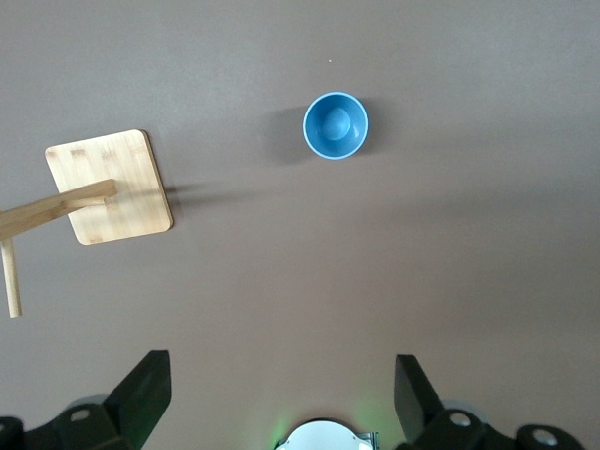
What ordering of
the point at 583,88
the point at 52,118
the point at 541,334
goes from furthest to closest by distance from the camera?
the point at 541,334, the point at 52,118, the point at 583,88

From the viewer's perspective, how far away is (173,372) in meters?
0.696

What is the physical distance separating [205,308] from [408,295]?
1.123 feet

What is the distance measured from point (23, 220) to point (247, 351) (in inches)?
16.04

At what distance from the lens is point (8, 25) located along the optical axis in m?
0.544

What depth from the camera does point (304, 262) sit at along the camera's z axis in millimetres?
621

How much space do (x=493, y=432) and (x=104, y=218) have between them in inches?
24.63

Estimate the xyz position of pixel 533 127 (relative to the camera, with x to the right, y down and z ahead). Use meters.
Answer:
(0.338, -0.141, 0.545)

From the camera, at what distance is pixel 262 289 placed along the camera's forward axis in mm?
639

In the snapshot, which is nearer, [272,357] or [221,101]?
[221,101]

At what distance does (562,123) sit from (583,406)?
0.509 meters

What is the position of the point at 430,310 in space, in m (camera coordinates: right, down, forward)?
(0.220, 0.144, 0.634)

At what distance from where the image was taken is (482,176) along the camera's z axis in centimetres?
56.8

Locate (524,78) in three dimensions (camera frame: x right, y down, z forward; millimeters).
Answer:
(314, -205, 527)

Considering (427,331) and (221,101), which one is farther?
(427,331)

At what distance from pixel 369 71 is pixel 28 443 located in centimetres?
54.1

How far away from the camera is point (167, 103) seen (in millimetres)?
562

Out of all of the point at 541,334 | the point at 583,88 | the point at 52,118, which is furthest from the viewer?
the point at 541,334

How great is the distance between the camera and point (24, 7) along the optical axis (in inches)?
21.13

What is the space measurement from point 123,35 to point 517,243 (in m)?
0.662

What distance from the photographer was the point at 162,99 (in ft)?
1.842

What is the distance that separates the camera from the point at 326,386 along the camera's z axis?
0.687 meters

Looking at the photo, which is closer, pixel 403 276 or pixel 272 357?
pixel 403 276
